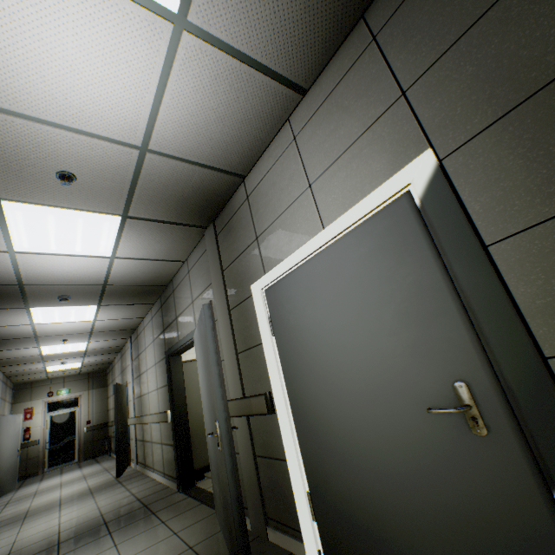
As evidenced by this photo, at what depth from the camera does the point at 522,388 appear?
1110 millimetres

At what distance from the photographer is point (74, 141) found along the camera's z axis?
212 cm

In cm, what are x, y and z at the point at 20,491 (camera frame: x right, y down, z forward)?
(-713, 593, 770)

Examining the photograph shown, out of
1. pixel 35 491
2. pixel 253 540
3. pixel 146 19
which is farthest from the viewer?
pixel 35 491

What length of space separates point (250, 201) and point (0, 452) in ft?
33.5

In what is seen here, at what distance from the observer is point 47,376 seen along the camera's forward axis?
419 inches

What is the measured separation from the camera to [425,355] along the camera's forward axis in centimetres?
142

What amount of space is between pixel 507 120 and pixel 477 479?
61.7 inches

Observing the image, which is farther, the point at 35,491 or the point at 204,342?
the point at 35,491

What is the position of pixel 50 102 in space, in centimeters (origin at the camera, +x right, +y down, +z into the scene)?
(-150, -115, 183)

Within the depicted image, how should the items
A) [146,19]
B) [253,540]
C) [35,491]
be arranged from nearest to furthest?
[146,19] → [253,540] → [35,491]

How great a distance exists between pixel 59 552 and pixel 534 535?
4658 mm

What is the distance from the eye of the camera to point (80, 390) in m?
11.6

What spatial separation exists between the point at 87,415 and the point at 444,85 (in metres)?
14.8

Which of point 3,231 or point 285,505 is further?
point 3,231

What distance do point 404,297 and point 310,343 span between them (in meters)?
0.83

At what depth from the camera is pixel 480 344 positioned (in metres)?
1.23

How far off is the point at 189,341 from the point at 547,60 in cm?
429

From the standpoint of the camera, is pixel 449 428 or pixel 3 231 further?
pixel 3 231

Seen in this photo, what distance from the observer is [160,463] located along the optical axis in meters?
5.26

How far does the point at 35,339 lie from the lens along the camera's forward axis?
627cm

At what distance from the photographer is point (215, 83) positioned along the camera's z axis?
6.42 ft

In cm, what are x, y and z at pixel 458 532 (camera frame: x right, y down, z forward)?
(84, 118, 129)
